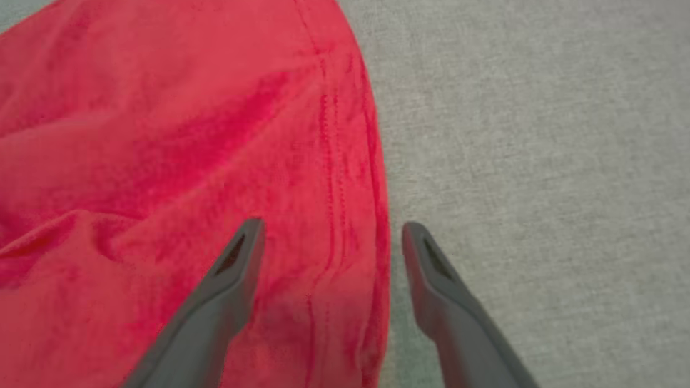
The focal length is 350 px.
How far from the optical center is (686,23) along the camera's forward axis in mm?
162

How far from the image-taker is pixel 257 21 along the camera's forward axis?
160 millimetres

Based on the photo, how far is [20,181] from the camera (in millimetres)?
125

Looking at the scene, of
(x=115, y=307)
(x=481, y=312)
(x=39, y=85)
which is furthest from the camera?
(x=39, y=85)

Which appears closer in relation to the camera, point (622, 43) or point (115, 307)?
point (115, 307)

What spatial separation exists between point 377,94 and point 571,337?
0.117m

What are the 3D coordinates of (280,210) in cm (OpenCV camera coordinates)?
(-2.5, 0.6, 13.1)

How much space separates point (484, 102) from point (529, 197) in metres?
0.044

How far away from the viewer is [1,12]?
191 millimetres

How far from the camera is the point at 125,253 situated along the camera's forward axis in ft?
0.400

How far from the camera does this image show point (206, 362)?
0.210ft

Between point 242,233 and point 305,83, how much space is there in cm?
7.7

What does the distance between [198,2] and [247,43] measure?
0.035 m

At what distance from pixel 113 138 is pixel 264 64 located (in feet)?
0.220

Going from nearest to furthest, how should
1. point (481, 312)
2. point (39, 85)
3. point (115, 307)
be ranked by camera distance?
point (481, 312)
point (115, 307)
point (39, 85)

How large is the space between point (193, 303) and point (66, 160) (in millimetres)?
97

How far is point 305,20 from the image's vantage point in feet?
0.523

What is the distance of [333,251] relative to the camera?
0.415ft

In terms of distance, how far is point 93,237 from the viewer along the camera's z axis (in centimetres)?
12.2

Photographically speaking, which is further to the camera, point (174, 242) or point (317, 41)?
point (317, 41)

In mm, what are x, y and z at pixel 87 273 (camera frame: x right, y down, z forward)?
(-91, 28, 117)

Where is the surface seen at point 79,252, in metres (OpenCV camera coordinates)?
(-0.095, 0.021, 0.119)
